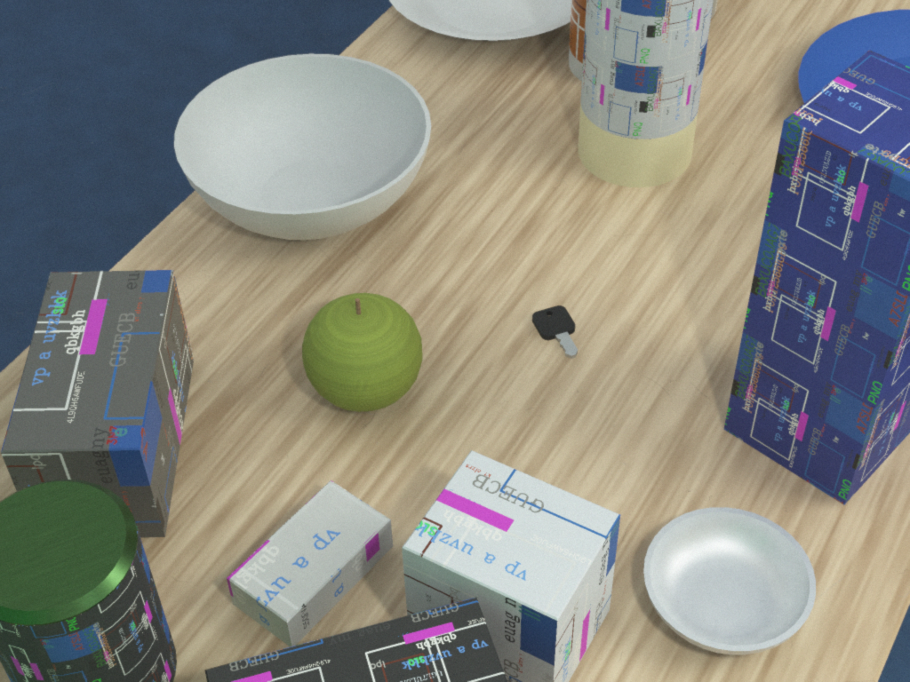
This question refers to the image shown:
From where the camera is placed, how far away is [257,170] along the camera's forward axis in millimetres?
911

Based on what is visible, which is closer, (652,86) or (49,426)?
(49,426)

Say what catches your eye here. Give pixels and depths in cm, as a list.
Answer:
- key (556, 328): 81.0 cm
- bowl (730, 580): 68.8 cm

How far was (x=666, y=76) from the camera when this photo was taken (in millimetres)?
838

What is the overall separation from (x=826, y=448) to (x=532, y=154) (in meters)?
0.316

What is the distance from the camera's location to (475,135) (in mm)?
941

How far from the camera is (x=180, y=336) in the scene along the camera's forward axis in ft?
2.512

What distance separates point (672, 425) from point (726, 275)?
4.99 inches

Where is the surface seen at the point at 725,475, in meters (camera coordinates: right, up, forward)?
(0.145, -0.072, 0.738)

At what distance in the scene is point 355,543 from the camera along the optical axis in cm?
68.3

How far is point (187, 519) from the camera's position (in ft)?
2.377

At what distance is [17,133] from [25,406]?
1487 mm

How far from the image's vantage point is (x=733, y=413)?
74.5 cm

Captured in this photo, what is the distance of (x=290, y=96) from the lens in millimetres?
923

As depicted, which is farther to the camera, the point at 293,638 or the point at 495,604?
the point at 293,638

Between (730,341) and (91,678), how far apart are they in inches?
16.03

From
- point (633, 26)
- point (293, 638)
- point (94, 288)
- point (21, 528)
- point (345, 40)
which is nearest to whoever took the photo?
point (21, 528)

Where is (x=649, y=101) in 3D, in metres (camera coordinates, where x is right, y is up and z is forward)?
(0.119, 0.147, 0.850)
